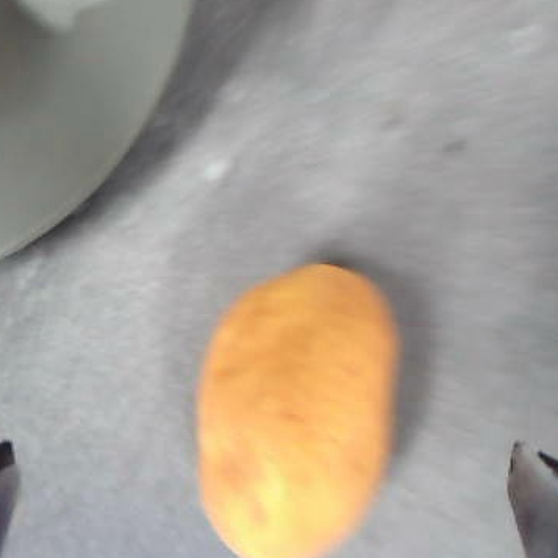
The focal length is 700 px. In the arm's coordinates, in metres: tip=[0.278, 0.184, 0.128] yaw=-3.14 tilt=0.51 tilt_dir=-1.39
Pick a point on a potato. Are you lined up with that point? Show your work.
Potato: at (297, 414)
Spot straight below the gripper: (288, 447)
Offset right in the picture ≈ 0.003 m
Offset up in the picture ≈ 0.009 m
Picture right, in the arm's axes = (cos(yaw), sin(yaw)) = (cos(-3.14), sin(-3.14)) = (-1.000, -0.002)
Picture up, in the arm's axes = (-sin(yaw), cos(yaw)) = (0.002, -1.000)
Move = offset right · picture right + offset up · picture up = 0.003 · (-1.000, -0.002) + 0.009 · (0.002, -1.000) = (-0.003, -0.009) m
Target = tip + move = (0.278, 0.184) + (-0.003, -0.009) = (0.275, 0.175) m
Distance to move = √((-0.003)² + (-0.009)²) = 0.009 m
Lined up (within 0.02 m)? 0.009 < 0.02, so yes
